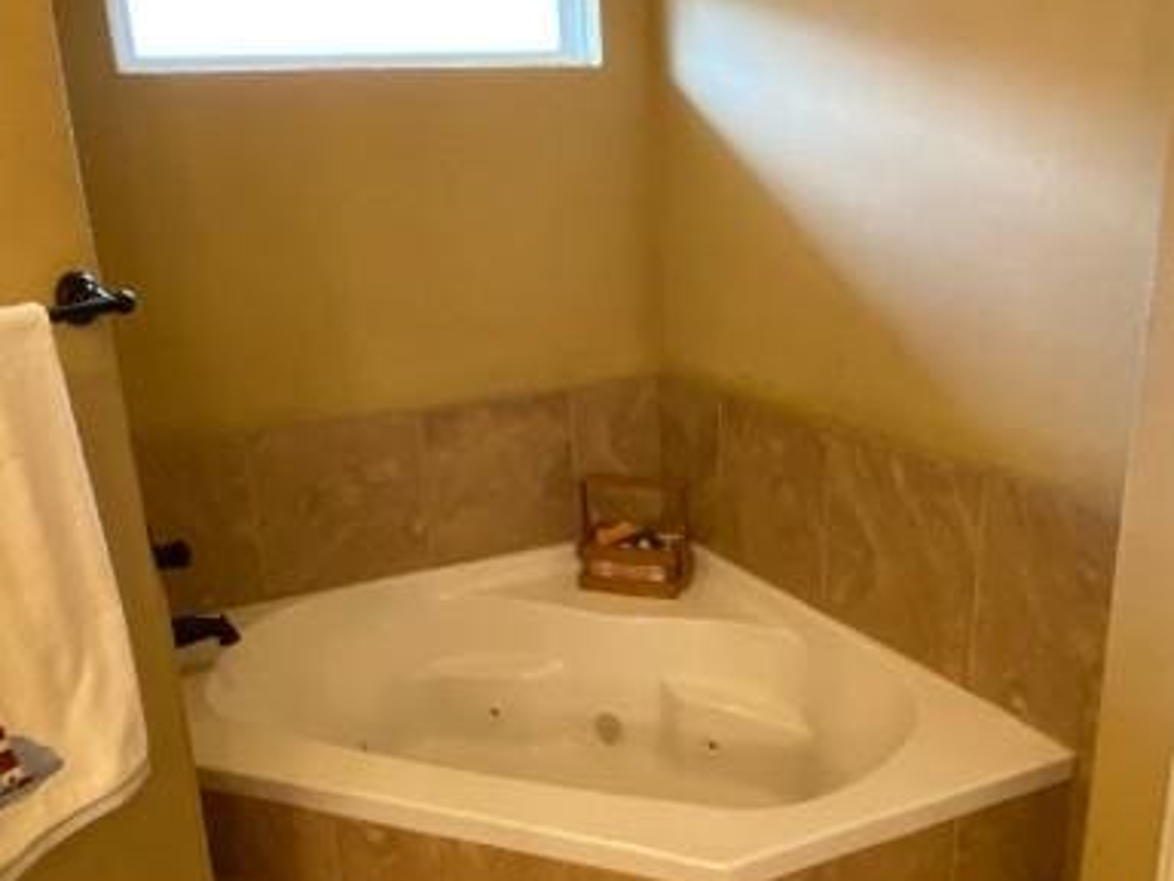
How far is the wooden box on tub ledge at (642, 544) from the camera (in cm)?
270.5
